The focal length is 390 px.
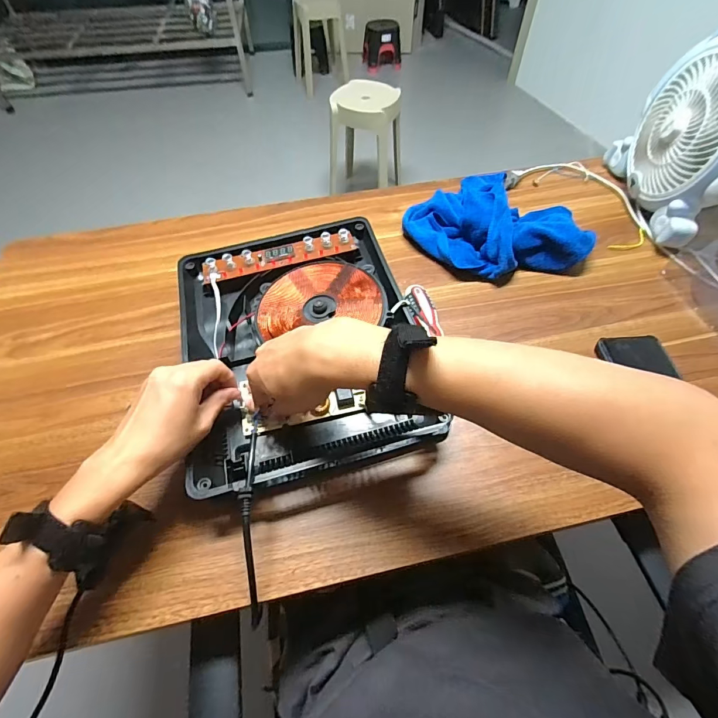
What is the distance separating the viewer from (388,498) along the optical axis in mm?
411

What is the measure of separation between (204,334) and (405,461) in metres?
0.297

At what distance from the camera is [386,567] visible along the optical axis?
0.375m

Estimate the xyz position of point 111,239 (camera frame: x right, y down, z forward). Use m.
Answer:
(-0.404, -0.194, 0.634)

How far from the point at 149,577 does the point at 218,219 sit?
0.546 metres

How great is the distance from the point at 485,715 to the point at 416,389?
0.763ft

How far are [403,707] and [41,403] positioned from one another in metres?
0.507

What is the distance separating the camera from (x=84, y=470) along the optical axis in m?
0.322

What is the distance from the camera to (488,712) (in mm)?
273

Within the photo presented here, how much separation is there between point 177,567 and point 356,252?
435 mm

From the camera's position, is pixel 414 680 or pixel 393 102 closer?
pixel 414 680

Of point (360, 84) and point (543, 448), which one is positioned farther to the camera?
point (360, 84)

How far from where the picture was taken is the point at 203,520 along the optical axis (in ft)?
1.299

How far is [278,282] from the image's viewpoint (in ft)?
1.649

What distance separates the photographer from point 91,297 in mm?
573

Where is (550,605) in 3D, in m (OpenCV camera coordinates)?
(0.221, 0.284, 0.449)

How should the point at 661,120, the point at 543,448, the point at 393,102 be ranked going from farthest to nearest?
1. the point at 393,102
2. the point at 661,120
3. the point at 543,448

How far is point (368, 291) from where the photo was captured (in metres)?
0.475

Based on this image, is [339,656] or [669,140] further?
[669,140]

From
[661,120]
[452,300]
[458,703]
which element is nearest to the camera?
[458,703]

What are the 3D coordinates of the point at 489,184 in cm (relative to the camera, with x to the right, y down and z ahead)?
(22.8, -30.3, 67.7)

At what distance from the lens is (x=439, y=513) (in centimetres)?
40.0
